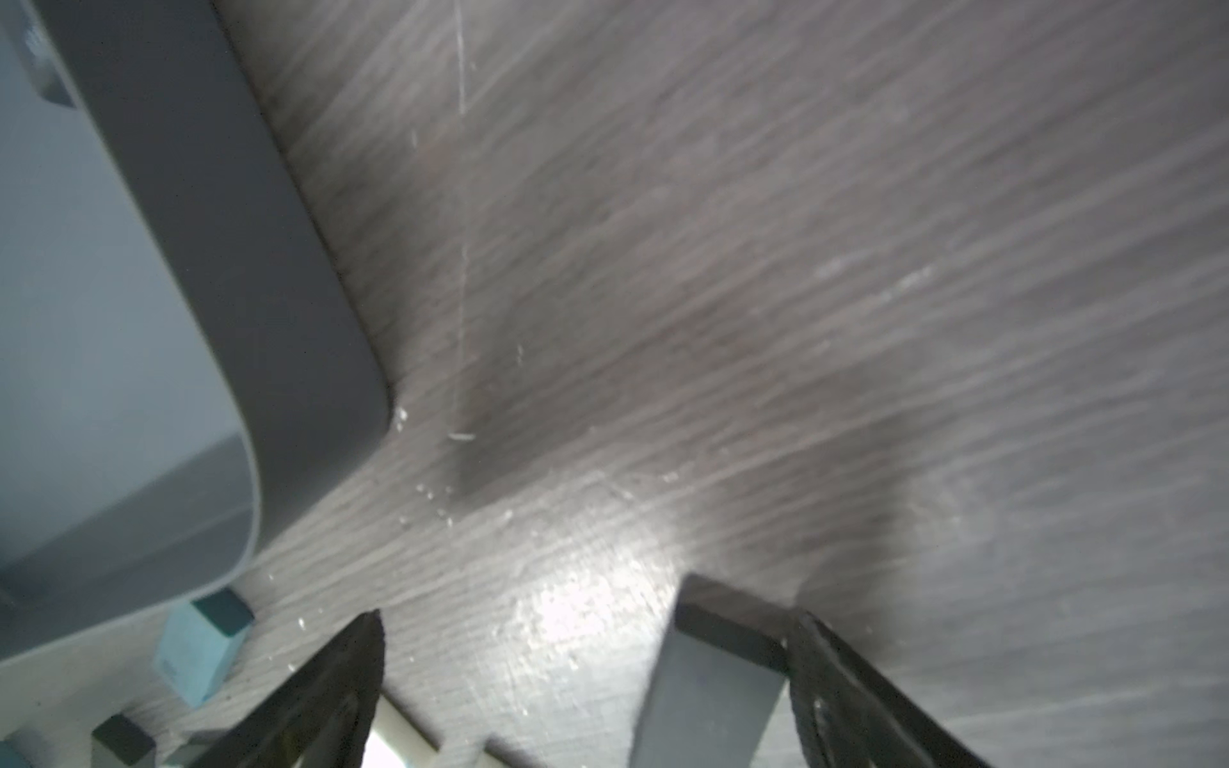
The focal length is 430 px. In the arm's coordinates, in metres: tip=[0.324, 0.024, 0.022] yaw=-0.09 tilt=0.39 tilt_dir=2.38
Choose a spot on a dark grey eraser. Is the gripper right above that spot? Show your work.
Dark grey eraser: at (715, 672)
Where the gripper would land: (613, 592)
Error right in the image: about 0.026 m
Error up in the image: about -0.012 m
Image right, in the arm's axes = (cos(yaw), sin(yaw)) = (cos(-0.09), sin(-0.09)) = (0.996, -0.090)
Image up, in the arm's axes = (-sin(yaw), cos(yaw)) = (0.090, 0.996)
Move = error right * image right + error up * image up = 0.026 * (0.996, -0.090) + (-0.012) * (0.090, 0.996) = (0.025, -0.014) m
Target = tip + move = (0.324, 0.024) + (0.025, -0.014) = (0.349, 0.010) m
Length of the move = sqrt(0.025^2 + (-0.014)^2) = 0.029 m
Lined up (within 0.02 m)? 0.029 >= 0.02, so no
